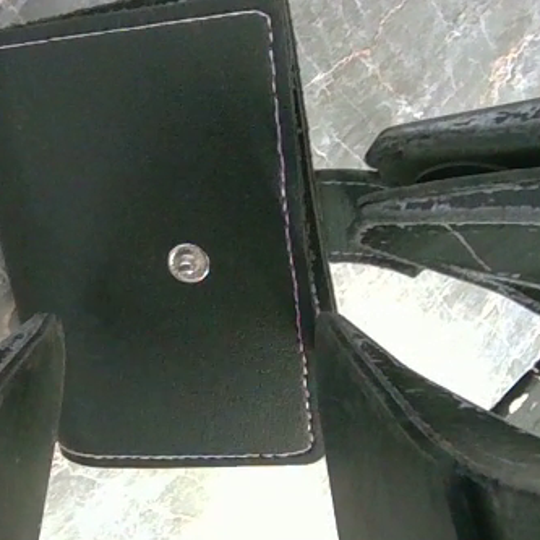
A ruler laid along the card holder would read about 102 mm.
